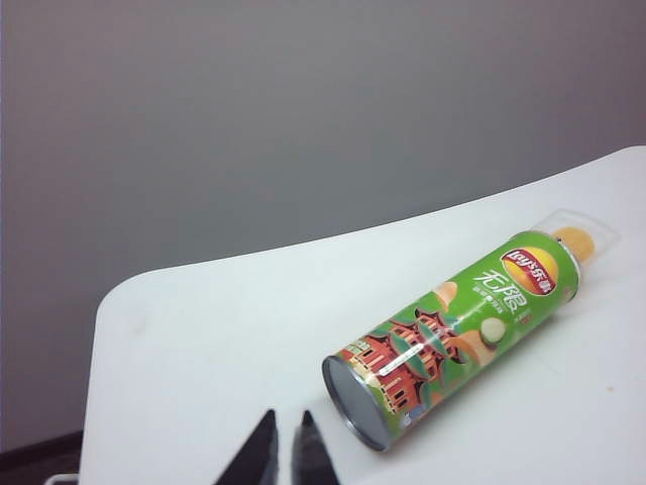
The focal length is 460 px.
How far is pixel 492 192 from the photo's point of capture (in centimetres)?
101.5

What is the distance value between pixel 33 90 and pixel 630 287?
2.495ft

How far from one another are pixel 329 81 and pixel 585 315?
0.552 metres

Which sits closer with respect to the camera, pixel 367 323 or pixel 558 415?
pixel 558 415

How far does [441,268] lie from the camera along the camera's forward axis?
44.3 centimetres

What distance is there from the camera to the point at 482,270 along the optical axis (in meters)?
0.323

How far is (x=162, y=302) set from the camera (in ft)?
1.424

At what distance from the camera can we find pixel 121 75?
665mm

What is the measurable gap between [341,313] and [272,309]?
0.064 meters

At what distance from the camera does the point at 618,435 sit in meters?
0.293

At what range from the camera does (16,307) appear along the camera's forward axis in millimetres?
813

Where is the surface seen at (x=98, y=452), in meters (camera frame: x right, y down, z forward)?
(-0.159, 0.142, 0.314)

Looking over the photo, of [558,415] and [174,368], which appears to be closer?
[558,415]

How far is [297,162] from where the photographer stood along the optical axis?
0.826 meters

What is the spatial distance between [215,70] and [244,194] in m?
0.218

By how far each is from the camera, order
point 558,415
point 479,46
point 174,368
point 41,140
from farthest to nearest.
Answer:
1. point 479,46
2. point 41,140
3. point 174,368
4. point 558,415

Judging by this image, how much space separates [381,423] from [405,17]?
685 millimetres

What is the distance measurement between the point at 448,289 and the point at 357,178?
1.949 feet

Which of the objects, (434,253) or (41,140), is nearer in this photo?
(434,253)

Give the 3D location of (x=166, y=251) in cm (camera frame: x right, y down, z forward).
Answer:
(-30.4, 1.3, 84.3)

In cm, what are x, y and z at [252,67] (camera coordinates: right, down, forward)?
(-12.3, -27.5, 71.6)

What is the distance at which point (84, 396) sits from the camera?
38.13 inches

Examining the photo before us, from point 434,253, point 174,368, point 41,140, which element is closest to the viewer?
point 174,368
